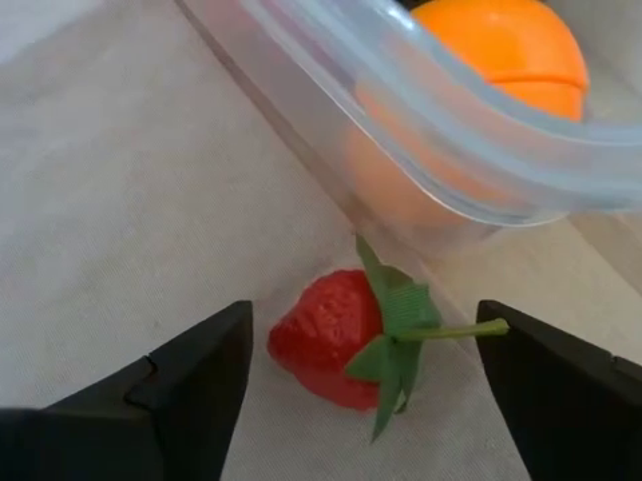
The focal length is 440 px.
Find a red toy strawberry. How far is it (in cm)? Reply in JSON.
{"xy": [348, 338], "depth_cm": 9.7}
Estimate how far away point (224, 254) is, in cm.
12.7
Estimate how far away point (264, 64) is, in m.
0.148
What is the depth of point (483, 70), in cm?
8.6
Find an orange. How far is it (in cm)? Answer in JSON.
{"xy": [508, 38], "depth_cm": 8.8}
